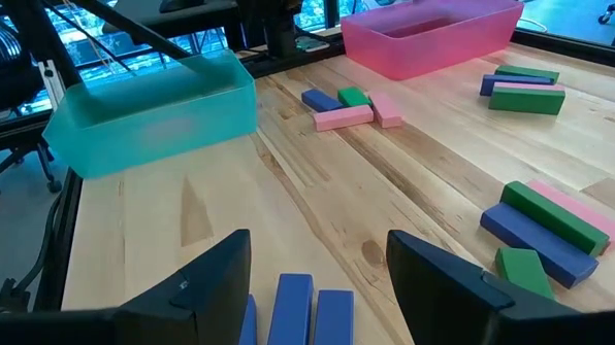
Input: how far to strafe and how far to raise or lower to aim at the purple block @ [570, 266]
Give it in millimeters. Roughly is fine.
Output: right by 176 millimeters, down by 75 millimeters
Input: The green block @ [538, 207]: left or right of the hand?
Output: right
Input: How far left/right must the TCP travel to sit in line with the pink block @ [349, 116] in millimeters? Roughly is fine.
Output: right by 56 millimeters
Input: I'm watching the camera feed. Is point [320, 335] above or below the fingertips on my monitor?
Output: below
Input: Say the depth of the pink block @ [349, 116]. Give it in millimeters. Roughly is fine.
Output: 430 millimeters
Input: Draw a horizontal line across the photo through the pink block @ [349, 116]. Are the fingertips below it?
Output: yes
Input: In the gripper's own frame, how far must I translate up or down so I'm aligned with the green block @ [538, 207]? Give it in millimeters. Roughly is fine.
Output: down by 51 millimeters
